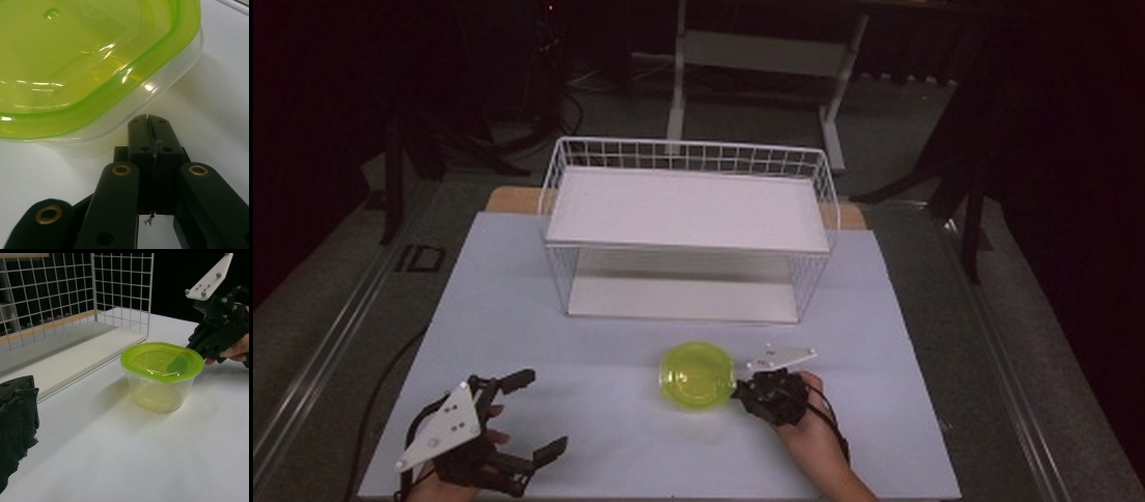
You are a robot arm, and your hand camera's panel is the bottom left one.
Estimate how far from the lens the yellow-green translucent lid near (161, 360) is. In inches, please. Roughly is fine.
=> 13 in
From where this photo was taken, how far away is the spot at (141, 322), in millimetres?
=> 599 mm
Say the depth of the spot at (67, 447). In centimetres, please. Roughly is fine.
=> 24 cm
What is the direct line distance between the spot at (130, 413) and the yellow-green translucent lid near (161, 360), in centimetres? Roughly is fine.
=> 9 cm
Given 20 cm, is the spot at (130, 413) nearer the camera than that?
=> no
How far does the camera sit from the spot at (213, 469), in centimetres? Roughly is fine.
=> 22 cm
